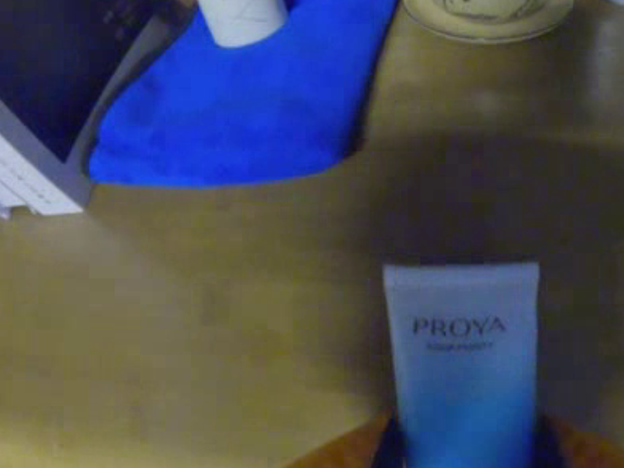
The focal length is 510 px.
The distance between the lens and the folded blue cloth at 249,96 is 9 inches.
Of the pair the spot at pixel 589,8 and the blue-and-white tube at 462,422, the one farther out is the spot at pixel 589,8.
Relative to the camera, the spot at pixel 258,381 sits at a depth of 7 inches.
